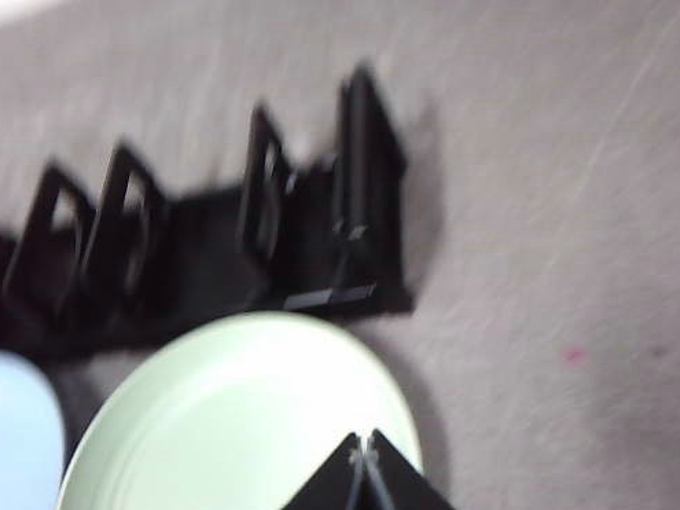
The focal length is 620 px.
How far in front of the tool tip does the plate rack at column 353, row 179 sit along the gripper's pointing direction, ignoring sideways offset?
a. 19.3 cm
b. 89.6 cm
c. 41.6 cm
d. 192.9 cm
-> a. 19.3 cm
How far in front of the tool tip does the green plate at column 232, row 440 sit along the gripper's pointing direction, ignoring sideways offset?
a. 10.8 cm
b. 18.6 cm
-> b. 18.6 cm
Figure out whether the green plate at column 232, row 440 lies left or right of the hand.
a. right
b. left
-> b. left
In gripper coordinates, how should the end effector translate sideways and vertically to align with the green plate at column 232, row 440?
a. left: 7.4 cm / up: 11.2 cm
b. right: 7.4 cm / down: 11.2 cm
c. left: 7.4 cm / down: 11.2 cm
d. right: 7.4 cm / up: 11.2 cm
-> c. left: 7.4 cm / down: 11.2 cm
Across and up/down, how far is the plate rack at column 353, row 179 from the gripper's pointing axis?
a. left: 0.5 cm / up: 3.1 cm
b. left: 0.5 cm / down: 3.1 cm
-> a. left: 0.5 cm / up: 3.1 cm
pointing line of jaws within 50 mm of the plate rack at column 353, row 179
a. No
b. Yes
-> b. Yes
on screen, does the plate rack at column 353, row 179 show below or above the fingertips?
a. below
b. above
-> b. above
